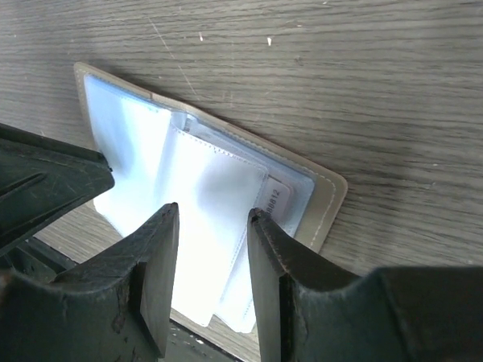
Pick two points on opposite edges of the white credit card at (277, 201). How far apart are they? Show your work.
True size ≈ 1.2 cm
Endpoints: (261, 194), (287, 206)
Apparent size = √((287 - 261)² + (206 - 194)²) = 29 px
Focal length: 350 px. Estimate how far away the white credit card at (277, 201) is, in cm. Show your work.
Depth = focal length × true size / apparent size = 350 × 1.2 / 29 = 14.5 cm
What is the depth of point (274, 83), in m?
0.14
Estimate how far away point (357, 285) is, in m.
0.04
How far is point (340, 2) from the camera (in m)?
0.12
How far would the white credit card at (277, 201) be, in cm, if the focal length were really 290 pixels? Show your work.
Depth = focal length × true size / apparent size = 290 × 1.2 / 29 = 12.0 cm
